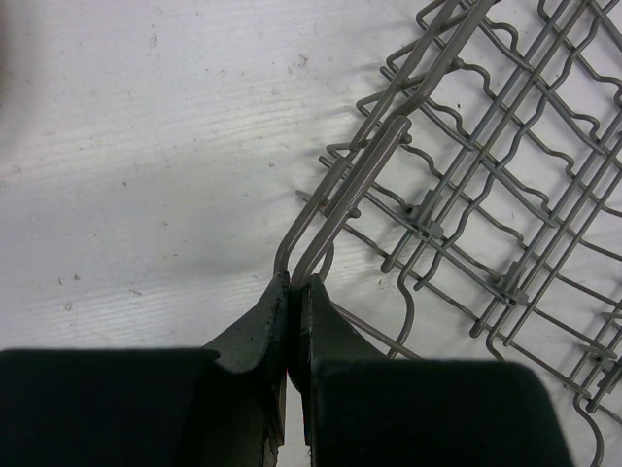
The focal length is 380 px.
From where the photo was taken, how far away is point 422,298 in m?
0.24

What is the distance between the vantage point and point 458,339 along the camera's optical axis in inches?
10.04

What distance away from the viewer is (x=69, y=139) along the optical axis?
7.16 inches

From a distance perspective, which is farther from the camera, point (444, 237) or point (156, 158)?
point (444, 237)

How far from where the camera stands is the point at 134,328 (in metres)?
0.20

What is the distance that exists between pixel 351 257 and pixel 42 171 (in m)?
0.17

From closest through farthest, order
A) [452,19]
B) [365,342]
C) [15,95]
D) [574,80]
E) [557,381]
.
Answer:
1. [557,381]
2. [365,342]
3. [15,95]
4. [452,19]
5. [574,80]

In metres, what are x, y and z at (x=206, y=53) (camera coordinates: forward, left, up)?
(0.190, 0.056, 0.092)

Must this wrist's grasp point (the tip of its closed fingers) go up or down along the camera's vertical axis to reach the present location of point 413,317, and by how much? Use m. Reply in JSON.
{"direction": "down", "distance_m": 0.028}

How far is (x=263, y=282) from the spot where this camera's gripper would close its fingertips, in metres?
0.07

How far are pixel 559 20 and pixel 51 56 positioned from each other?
0.922 feet

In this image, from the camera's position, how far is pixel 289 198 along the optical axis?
21.2 cm

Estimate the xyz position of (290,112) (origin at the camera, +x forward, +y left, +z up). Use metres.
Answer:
(0.204, 0.015, 0.067)

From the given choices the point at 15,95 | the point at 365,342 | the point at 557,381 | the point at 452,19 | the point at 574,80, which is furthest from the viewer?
the point at 574,80

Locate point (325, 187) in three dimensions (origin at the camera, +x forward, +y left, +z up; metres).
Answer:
(0.203, -0.004, 0.026)

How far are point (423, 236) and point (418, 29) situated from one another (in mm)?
118

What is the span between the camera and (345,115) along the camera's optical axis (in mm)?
211

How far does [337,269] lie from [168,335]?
0.336 ft

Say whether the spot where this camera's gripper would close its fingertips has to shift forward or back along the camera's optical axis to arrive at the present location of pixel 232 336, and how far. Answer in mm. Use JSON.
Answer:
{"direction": "back", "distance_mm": 61}

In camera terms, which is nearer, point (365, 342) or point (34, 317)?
point (365, 342)

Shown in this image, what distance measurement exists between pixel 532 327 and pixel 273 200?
0.674ft

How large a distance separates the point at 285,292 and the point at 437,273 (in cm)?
14.7

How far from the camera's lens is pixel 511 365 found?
34mm

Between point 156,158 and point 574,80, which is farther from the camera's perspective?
point 574,80

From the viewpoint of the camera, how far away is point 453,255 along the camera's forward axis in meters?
0.24

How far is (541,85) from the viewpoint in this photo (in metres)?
0.23

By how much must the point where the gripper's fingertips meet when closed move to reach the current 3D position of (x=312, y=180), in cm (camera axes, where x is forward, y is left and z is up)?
(6.5, -0.6, 5.6)
